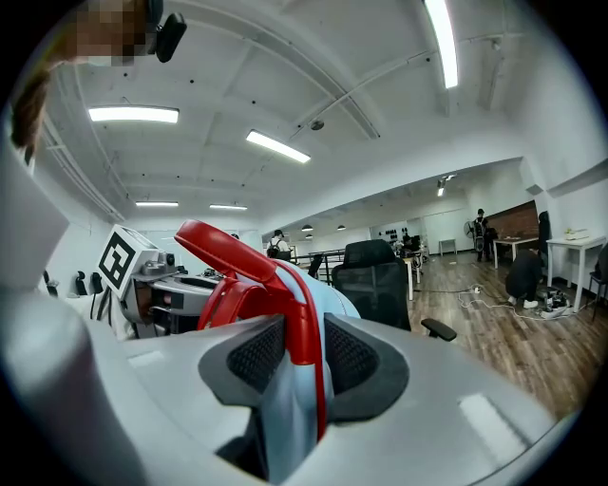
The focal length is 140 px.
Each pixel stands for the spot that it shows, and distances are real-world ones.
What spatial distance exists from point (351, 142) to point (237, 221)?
478.2 centimetres

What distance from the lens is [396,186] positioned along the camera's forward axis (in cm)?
246.9

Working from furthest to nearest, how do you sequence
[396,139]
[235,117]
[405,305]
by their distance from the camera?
[396,139]
[235,117]
[405,305]

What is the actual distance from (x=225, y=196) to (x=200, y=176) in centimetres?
144.9

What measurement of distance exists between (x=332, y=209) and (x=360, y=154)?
1534 millimetres

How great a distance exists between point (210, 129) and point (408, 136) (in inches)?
157.90

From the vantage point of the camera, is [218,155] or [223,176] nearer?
[218,155]

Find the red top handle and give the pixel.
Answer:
(228, 250)

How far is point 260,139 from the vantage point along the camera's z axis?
178.5 cm

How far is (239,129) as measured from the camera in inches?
91.55

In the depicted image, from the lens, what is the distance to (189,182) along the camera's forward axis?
11.664 feet

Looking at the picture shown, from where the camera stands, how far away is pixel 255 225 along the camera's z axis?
5806 millimetres

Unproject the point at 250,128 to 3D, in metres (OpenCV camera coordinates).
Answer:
(-1.082, -2.320, 2.349)

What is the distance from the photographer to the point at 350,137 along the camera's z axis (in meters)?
2.779

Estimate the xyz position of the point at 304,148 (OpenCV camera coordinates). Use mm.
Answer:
(16, -2307, 3126)

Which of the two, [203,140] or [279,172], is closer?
[203,140]

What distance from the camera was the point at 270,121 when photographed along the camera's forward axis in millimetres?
2247

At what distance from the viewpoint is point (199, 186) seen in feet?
12.377
